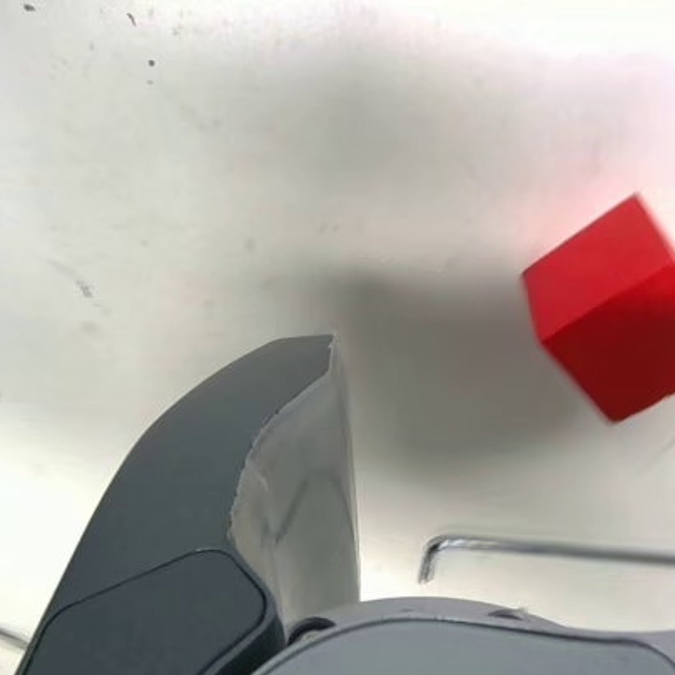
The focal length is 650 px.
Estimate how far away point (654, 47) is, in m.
0.16
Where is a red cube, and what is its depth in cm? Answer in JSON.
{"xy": [620, 313], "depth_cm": 16.8}
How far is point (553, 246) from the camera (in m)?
0.20
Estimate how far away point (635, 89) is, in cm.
16.9
